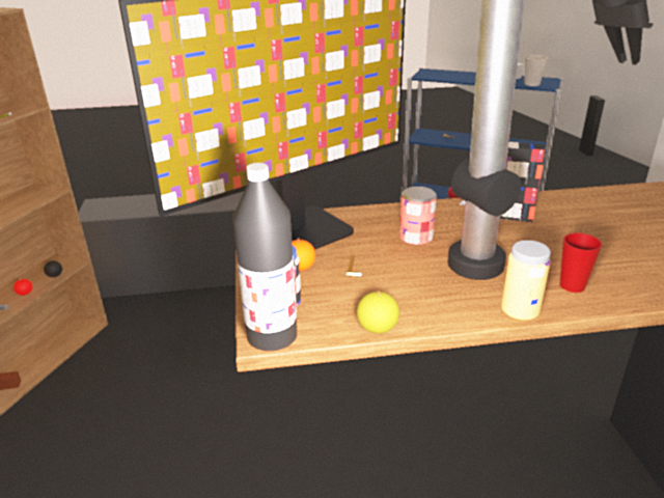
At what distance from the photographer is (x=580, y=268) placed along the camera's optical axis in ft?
3.472

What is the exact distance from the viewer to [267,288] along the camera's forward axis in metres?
0.900

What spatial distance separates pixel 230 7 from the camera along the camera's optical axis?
1.002 m

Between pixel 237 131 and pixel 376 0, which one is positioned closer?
pixel 237 131

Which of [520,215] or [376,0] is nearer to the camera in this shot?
[376,0]

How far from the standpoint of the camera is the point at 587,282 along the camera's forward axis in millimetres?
1121

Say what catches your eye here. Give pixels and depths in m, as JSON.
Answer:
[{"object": "jar", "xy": [526, 279], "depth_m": 0.976}, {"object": "monitor", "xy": [264, 94], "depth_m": 1.110}, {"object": "cup", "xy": [578, 260], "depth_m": 1.051}, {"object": "can", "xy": [417, 215], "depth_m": 1.215}]

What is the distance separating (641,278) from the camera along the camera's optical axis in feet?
3.708

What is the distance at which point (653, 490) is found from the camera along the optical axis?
1.759 m

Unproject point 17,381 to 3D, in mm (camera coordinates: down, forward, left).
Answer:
(498, 2173, 1185)

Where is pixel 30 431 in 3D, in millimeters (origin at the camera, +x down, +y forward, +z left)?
(632, 2006, 1047)

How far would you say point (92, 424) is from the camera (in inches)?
79.73

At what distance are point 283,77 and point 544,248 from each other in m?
0.580

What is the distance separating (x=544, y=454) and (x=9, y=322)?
2022mm

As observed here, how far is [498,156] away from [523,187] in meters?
0.309

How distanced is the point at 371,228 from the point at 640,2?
671 mm

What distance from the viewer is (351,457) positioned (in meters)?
1.886

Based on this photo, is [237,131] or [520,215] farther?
[520,215]
